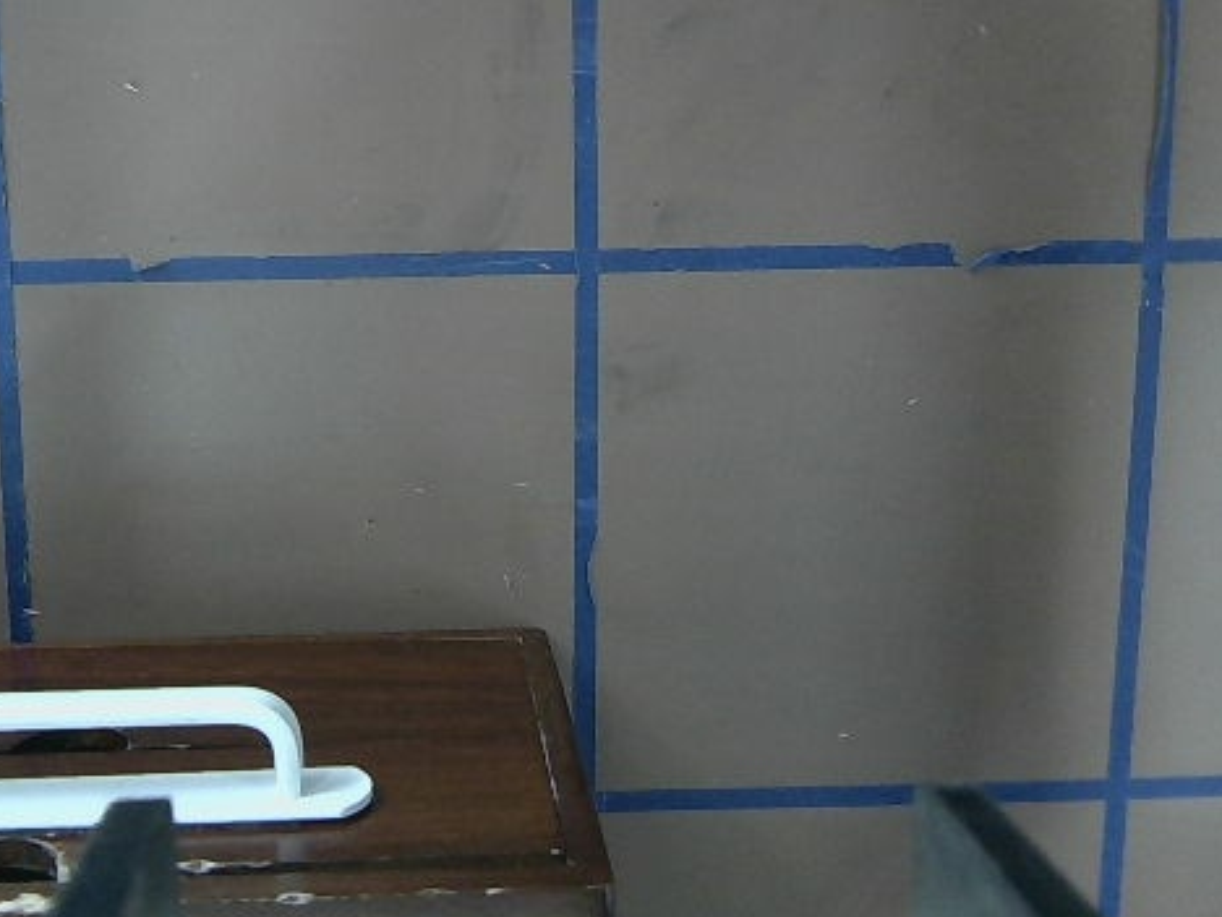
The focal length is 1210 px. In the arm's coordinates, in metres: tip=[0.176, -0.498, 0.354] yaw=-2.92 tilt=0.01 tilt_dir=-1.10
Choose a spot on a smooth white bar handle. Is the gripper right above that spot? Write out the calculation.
Smooth white bar handle: pixel (124, 706)
Going straight down, the gripper lands at: (481, 444)
Error right in the picture ≈ -0.113 m
Error up in the picture ≈ -0.057 m
Picture right, in the arm's axes = (cos(yaw), sin(yaw)) = (cos(-2.92), sin(-2.92)) = (-0.976, -0.220)
Picture up, in the arm's axes = (-sin(yaw), cos(yaw)) = (0.220, -0.976)
Move = error right × picture right + error up × picture up = -0.113 × (-0.976, -0.220) + (-0.057) × (0.220, -0.976) = (0.098, 0.080) m
New position = tip + move = (0.176, -0.498) + (0.098, 0.080) = (0.274, -0.418) m
Length of the move = √(0.098² + 0.080²) = 0.127 m
Lined up (within 0.02 m)? 0.127 ≥ 0.02, so no
